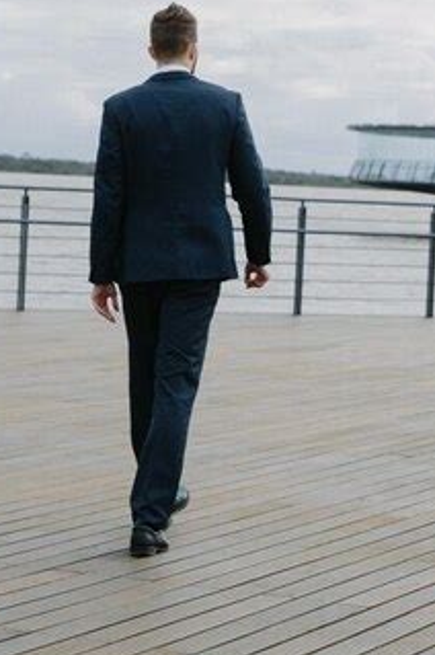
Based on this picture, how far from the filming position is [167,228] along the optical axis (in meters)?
5.36

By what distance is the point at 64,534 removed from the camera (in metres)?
5.63

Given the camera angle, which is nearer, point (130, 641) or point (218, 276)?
point (130, 641)

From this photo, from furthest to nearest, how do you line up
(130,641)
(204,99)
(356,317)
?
1. (356,317)
2. (204,99)
3. (130,641)

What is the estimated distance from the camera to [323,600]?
486 centimetres

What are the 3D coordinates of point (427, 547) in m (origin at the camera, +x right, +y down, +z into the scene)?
(0.62, 0.65, 5.63)

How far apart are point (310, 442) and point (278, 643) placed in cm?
336

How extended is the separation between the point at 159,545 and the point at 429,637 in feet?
3.53

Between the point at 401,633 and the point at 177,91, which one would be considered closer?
the point at 401,633

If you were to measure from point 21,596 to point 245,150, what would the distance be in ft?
4.81

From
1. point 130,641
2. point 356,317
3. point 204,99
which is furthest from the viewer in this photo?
point 356,317

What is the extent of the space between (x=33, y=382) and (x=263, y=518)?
3667 millimetres

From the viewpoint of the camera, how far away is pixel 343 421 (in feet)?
27.6

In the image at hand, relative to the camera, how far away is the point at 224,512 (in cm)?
608

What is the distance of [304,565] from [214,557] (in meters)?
0.26

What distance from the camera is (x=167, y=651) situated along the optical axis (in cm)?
427

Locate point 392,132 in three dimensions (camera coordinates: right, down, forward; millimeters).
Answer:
(6872, -7622, 73400)

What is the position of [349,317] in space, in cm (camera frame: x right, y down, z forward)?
(104, -8, 1480)

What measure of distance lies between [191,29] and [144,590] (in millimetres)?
1637

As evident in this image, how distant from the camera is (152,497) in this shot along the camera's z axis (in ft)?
17.5

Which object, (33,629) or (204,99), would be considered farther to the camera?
(204,99)

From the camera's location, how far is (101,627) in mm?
4486

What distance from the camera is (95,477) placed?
22.0 feet
